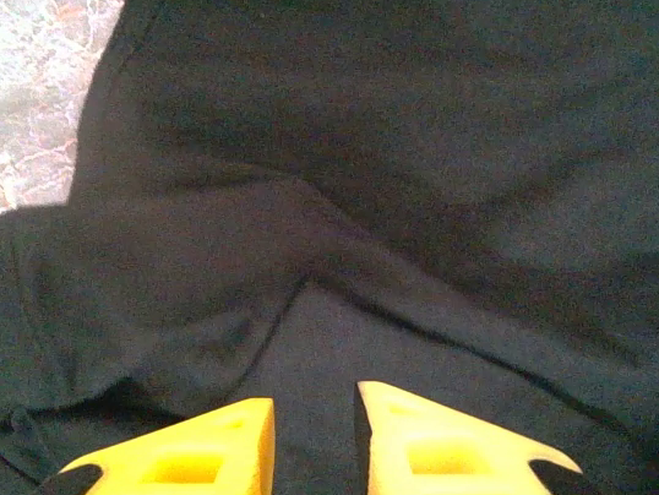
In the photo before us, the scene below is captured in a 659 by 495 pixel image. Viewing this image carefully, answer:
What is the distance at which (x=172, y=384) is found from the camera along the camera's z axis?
15.8cm

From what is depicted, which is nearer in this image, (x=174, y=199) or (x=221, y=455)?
(x=221, y=455)

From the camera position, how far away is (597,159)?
144 mm

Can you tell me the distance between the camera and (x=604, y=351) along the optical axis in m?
0.155

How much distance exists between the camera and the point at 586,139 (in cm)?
14.3

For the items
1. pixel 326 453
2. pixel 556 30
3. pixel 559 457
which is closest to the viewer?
pixel 559 457

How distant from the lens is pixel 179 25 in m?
0.140

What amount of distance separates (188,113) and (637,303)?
0.493ft

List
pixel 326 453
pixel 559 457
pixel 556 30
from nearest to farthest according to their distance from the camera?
pixel 559 457
pixel 556 30
pixel 326 453

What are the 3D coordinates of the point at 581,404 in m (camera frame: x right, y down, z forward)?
(0.081, 0.050, 0.159)

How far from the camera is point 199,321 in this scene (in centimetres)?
15.6

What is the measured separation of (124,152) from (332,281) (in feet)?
0.253

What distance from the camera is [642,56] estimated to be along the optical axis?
13.9 cm

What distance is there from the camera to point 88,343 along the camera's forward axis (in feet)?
0.515

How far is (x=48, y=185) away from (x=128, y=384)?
0.229 ft

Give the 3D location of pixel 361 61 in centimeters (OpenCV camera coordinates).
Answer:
(1.0, -5.5, 14.1)

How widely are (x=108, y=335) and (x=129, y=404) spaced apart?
26 mm

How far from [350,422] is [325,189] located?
0.078 m

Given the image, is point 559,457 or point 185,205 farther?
point 185,205

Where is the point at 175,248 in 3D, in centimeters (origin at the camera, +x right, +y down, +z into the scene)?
(-4.9, 0.0, 15.1)

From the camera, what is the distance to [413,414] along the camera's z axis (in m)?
0.080

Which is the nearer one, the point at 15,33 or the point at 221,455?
the point at 221,455

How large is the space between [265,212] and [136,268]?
0.151ft
